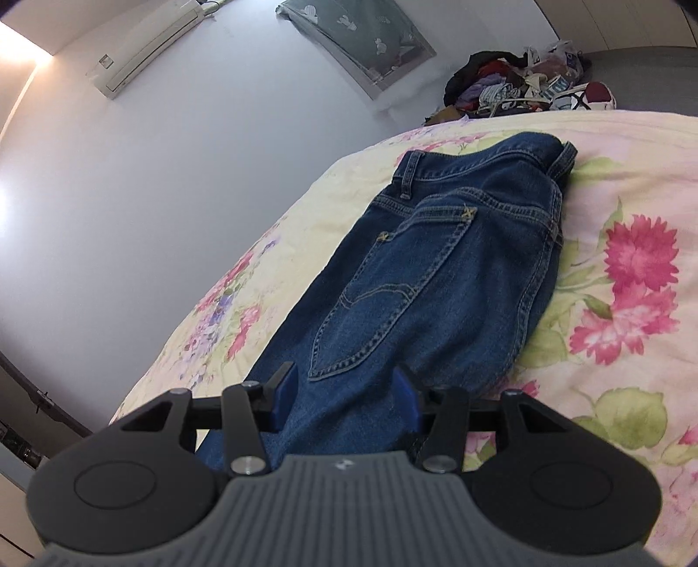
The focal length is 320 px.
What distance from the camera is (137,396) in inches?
33.26

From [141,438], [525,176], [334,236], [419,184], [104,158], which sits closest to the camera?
[141,438]

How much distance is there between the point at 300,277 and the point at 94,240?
6.291 ft

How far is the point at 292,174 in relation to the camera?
1.950 meters

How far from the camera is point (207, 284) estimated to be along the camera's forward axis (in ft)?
6.262

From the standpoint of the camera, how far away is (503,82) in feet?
5.533

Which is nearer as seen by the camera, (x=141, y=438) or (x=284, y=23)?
(x=141, y=438)

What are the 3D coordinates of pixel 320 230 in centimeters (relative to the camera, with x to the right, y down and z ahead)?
(-4.3, -10.5, 55.6)

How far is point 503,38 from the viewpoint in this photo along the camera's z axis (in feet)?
6.657

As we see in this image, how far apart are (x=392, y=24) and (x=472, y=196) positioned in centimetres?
259.7

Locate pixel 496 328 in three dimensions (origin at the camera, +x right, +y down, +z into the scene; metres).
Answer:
(0.093, 0.022, 0.185)

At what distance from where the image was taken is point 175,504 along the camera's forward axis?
0.137 ft

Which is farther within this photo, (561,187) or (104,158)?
(104,158)

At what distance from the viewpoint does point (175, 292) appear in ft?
6.075

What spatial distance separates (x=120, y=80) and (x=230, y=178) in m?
1.108

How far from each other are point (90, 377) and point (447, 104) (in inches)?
128.35

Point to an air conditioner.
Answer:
(143,44)

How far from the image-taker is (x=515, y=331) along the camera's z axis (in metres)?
0.178
